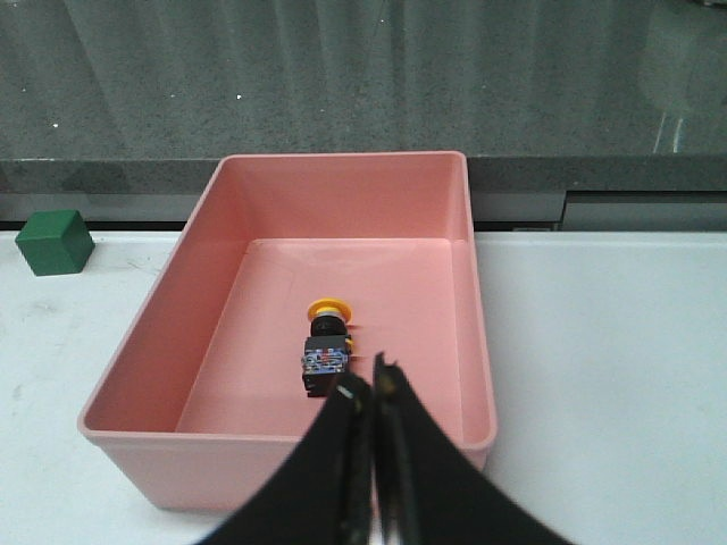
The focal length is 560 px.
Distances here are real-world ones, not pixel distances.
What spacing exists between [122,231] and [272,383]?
1.003 ft

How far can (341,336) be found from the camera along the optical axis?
45.2 cm

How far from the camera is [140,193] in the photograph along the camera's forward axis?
610 millimetres

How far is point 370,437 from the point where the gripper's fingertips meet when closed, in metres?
0.017

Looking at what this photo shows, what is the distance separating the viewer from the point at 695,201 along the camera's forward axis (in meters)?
0.562

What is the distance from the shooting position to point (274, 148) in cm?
57.8

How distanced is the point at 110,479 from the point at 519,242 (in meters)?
0.426

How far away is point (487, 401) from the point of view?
1.029 ft

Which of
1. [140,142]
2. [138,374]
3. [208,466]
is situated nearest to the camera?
[208,466]

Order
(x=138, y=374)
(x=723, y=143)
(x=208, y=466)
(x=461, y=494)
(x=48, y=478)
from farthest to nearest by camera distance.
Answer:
1. (x=723, y=143)
2. (x=48, y=478)
3. (x=138, y=374)
4. (x=208, y=466)
5. (x=461, y=494)

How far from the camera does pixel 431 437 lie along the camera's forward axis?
85mm

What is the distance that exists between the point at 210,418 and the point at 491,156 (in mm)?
345

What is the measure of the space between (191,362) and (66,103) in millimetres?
430

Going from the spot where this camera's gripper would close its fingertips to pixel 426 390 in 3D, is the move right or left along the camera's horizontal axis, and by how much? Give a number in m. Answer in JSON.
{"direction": "right", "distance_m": 0.050}

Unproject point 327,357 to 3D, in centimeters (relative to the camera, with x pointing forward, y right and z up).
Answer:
(43.7, -2.5, -7.6)

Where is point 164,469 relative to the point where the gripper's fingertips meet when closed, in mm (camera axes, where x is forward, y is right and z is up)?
(223, -121, -94)

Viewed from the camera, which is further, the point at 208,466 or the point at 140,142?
the point at 140,142

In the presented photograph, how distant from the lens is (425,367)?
46.1 centimetres

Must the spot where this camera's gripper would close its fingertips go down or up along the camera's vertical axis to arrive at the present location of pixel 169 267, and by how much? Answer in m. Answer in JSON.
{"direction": "up", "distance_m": 0.026}

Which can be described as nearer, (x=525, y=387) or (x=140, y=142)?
(x=525, y=387)

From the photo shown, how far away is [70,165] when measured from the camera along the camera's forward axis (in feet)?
1.932

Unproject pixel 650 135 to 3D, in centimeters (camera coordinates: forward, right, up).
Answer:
(54.9, 28.2, 12.0)

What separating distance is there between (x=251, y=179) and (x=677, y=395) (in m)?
0.418

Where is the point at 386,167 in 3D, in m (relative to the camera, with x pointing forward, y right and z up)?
(0.544, 0.026, 0.089)

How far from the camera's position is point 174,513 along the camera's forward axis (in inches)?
15.05

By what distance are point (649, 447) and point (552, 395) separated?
7.2 centimetres

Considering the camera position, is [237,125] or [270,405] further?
[237,125]
